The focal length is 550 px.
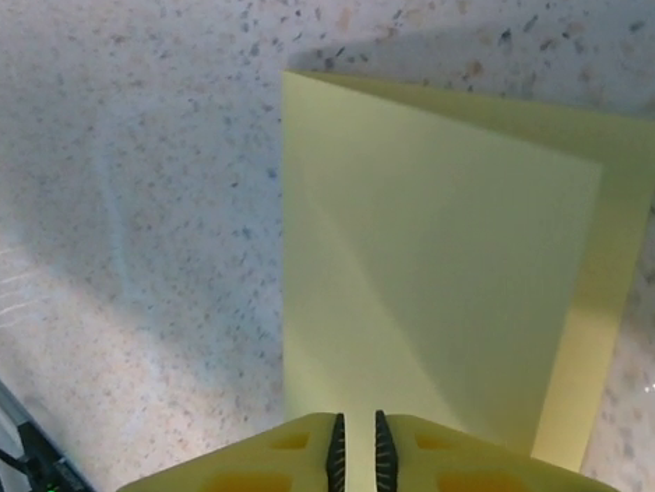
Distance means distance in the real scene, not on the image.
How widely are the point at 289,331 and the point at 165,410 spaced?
13.0 cm

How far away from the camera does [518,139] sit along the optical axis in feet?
0.332

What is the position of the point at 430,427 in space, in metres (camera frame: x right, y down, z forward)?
(0.016, 0.027, 0.082)

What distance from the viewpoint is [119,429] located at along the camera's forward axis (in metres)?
0.335

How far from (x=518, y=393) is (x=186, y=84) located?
0.139 meters

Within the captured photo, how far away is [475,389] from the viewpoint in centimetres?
12.5

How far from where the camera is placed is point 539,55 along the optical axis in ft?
0.325

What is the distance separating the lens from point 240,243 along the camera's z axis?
0.186 m

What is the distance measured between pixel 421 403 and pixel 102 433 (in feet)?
0.954

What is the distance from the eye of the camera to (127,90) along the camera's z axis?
8.28 inches

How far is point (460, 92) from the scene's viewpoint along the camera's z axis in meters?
0.113

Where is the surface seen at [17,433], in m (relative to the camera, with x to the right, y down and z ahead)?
(-0.300, 0.182, 0.542)

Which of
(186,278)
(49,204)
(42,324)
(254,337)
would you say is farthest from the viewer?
(42,324)

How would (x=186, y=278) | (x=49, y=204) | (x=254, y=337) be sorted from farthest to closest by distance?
(x=49, y=204) → (x=186, y=278) → (x=254, y=337)

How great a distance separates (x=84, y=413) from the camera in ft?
1.235

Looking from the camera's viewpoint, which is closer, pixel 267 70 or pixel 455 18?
pixel 455 18

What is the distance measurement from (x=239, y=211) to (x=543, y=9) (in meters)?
0.113

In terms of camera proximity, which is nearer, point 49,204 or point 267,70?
point 267,70

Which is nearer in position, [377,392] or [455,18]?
[455,18]

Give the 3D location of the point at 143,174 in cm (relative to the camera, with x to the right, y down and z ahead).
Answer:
(-7.3, -2.9, 22.1)

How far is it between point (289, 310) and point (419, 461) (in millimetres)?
106

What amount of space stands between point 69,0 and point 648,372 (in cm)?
24.0

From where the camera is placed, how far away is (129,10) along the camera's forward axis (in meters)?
0.193
